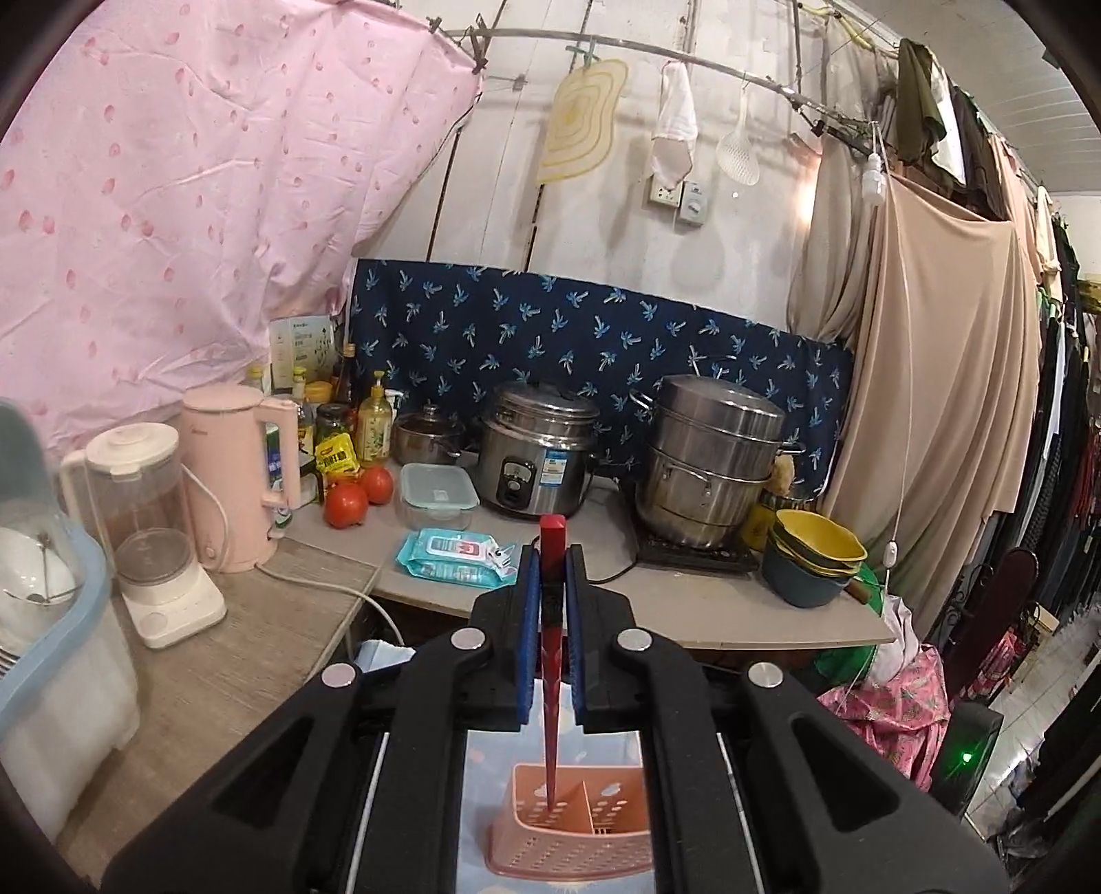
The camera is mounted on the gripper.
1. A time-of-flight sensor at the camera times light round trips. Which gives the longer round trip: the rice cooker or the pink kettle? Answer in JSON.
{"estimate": "the rice cooker"}
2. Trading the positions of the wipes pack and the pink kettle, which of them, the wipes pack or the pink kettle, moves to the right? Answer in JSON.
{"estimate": "the pink kettle"}
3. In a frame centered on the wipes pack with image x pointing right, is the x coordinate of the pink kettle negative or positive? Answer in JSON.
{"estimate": "negative"}
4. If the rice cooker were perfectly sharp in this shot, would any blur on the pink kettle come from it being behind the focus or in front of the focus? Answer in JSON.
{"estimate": "in front of the focus"}
